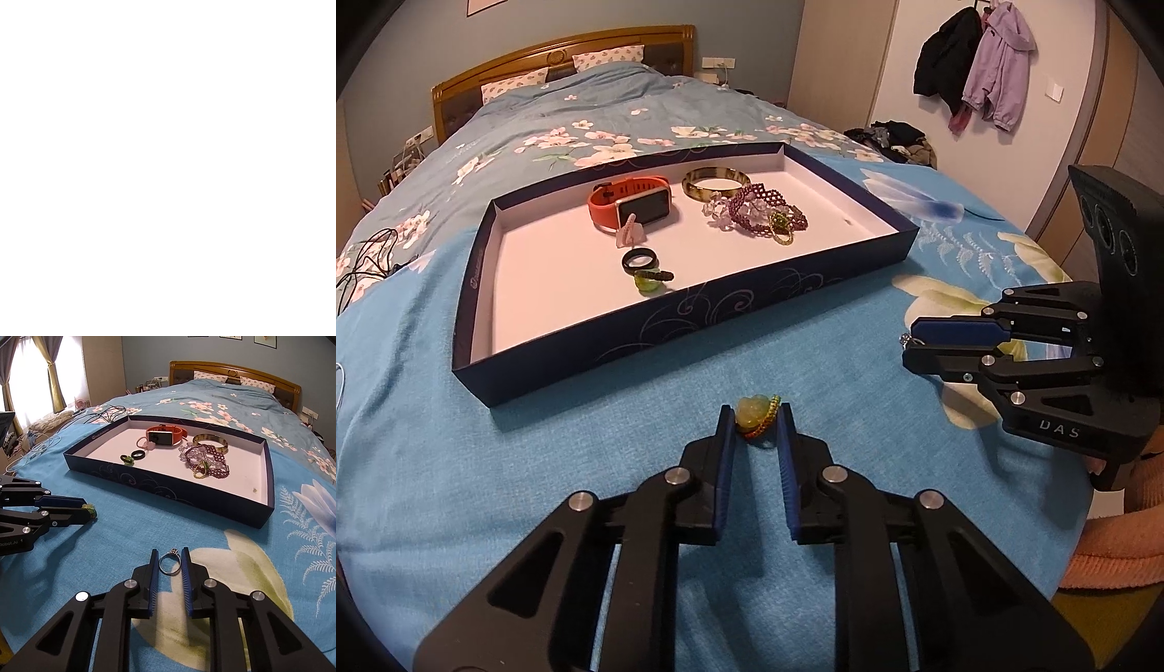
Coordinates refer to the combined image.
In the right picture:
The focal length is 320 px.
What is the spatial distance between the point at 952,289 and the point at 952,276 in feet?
0.059

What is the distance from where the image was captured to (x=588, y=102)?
97.1 cm

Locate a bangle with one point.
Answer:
(716, 181)

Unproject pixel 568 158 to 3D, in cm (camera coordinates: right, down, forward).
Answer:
(-30.6, -28.8, 40.4)

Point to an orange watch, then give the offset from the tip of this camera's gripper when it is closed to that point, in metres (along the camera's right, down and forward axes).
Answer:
(629,204), offset (-0.085, -0.123, 0.062)

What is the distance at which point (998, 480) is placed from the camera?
119mm

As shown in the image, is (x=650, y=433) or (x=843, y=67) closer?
(x=650, y=433)

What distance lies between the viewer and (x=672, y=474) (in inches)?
3.10

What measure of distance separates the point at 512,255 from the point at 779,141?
693 mm

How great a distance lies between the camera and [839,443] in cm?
13.0

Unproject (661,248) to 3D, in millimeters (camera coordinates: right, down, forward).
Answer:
(-61, -55, 200)

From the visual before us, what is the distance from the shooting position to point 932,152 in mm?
1310

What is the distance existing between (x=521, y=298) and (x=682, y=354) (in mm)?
114

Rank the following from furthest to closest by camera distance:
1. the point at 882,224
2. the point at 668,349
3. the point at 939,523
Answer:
the point at 882,224 → the point at 668,349 → the point at 939,523

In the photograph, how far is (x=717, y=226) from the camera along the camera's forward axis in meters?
0.225

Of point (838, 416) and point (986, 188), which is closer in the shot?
point (838, 416)

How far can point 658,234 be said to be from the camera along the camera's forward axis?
0.210 m

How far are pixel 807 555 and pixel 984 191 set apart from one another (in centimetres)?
173.7

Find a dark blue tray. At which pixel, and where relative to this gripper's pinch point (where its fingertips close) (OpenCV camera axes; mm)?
(666, 315), offset (-38, -43, 9)

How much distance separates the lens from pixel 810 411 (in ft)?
0.457

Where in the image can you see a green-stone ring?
(756, 413)
